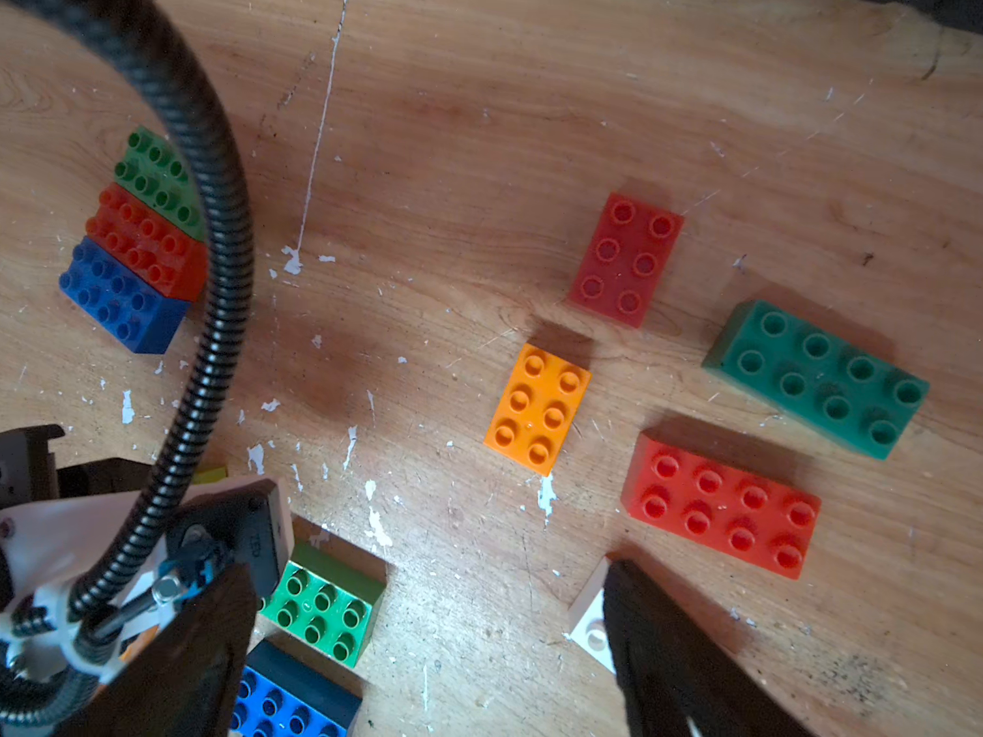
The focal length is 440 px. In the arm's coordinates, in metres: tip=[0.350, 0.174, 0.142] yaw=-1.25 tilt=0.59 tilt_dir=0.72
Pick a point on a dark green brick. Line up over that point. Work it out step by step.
Dark green brick: pixel (817, 377)
Going straight down, the gripper lands at: (498, 467)
Offset right in the picture ≈ 0.126 m
Offset up in the picture ≈ 0.043 m
Picture right, in the arm's axes = (cos(yaw), sin(yaw)) = (cos(-1.25), sin(-1.25)) = (0.315, -0.949)
Picture up, in the arm's axes = (-sin(yaw), cos(yaw)) = (0.949, 0.315)
Move = offset right × picture right + offset up × picture up = 0.126 × (0.315, -0.949) + 0.043 × (0.949, 0.315) = (0.080, -0.106) m
Goal = tip + move = (0.350, 0.174) + (0.080, -0.106) = (0.430, 0.068) m
Distance to move = √(0.080² + (-0.106)²) = 0.133 m
Lined up already (within 0.02 m)? 0.133 ≥ 0.02, so no
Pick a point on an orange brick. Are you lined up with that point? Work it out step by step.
Orange brick: pixel (537, 406)
Going straight down, the gripper lands at: (498, 467)
Offset right in the picture ≈ 0.019 m
Offset up in the picture ≈ 0.029 m
Picture right, in the arm's axes = (cos(yaw), sin(yaw)) = (cos(-1.25), sin(-1.25)) = (0.315, -0.949)
Picture up, in the arm's axes = (-sin(yaw), cos(yaw)) = (0.949, 0.315)
Move = offset right × picture right + offset up × picture up = 0.019 × (0.315, -0.949) + 0.029 × (0.949, 0.315) = (0.034, -0.009) m
Goal = tip + move = (0.350, 0.174) + (0.034, -0.009) = (0.384, 0.165) m
Distance to move = √(0.034² + (-0.009)²) = 0.035 m
Lined up (within 0.02 m)? 0.035 ≥ 0.02, so no
